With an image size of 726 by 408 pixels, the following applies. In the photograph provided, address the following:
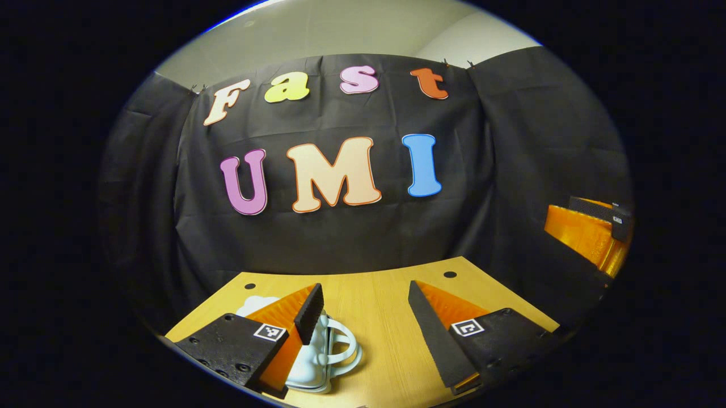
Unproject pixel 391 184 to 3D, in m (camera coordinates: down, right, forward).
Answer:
(-0.105, 0.113, 0.712)

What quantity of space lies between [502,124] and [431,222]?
0.677 metres

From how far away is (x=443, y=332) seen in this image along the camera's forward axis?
63 millimetres

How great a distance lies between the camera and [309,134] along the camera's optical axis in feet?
2.201

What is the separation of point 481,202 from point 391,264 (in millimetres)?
554

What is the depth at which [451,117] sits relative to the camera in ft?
2.309

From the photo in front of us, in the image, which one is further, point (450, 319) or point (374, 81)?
point (374, 81)

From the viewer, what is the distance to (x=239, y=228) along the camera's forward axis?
0.697 metres

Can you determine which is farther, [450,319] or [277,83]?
[277,83]

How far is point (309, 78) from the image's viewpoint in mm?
641

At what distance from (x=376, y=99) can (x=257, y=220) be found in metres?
0.807

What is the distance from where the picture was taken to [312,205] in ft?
2.285

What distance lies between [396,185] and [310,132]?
1.427 feet

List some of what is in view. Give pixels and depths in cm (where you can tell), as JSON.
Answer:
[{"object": "wooden table", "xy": [380, 317], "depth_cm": 42.1}, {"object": "small pale suitcase", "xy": [311, 365]}, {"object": "looped handle", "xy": [347, 347]}]

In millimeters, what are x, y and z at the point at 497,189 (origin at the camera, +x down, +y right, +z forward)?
(-101, 661, 707)

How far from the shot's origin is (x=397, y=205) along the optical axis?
726 mm

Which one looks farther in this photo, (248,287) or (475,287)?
(248,287)

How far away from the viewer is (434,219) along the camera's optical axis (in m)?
0.744
